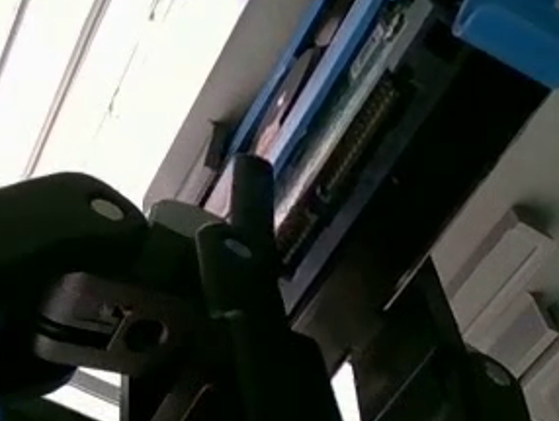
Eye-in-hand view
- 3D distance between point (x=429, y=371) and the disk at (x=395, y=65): 5.0cm
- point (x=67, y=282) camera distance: 10.3cm
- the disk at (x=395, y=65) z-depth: 13.0cm
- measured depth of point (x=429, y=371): 12.4cm
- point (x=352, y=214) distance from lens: 13.3cm
